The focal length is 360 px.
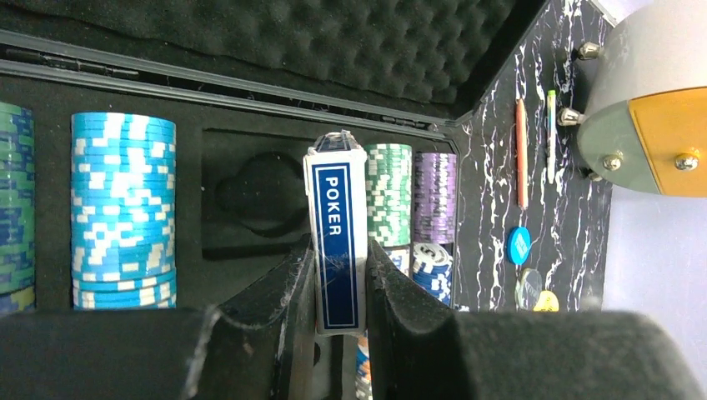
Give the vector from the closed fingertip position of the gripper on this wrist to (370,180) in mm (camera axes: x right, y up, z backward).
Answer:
(18, 33, -86)

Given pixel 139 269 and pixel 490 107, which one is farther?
pixel 490 107

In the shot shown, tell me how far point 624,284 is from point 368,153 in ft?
2.410

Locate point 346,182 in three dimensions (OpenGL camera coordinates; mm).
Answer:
(0, 7, -116)

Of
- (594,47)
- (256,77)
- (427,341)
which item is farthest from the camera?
(594,47)

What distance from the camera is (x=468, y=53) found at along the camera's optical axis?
0.272 m

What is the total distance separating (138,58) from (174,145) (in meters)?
0.039

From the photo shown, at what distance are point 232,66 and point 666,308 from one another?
0.839 meters

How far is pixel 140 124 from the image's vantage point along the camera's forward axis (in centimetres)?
14.5

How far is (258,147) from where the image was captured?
0.672 feet

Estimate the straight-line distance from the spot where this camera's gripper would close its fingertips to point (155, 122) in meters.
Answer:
0.093

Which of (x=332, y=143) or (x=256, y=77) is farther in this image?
(x=256, y=77)

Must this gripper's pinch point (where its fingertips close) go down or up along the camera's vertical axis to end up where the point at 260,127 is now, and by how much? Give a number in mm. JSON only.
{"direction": "up", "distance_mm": 59}

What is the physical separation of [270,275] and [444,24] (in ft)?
0.725

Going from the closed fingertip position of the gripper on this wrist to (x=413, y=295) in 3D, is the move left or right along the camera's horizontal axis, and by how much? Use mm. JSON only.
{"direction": "right", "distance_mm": 18}

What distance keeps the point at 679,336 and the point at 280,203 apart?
2.602 ft

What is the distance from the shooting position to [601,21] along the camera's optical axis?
0.601 meters

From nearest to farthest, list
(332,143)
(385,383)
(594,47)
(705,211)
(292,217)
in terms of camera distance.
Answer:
(385,383) → (332,143) → (292,217) → (594,47) → (705,211)

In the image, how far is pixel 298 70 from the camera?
0.691 ft

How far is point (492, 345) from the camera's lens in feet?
0.108

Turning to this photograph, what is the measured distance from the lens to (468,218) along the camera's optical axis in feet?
1.322

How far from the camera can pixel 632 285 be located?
69.2 centimetres

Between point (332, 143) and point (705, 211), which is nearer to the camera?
point (332, 143)

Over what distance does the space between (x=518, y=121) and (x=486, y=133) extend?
0.222ft

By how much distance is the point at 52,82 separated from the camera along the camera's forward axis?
14.1 cm

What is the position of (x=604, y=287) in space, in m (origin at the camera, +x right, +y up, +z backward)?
(0.502, -0.163, -0.693)

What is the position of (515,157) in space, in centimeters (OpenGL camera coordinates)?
(21.5, 5.8, -45.8)
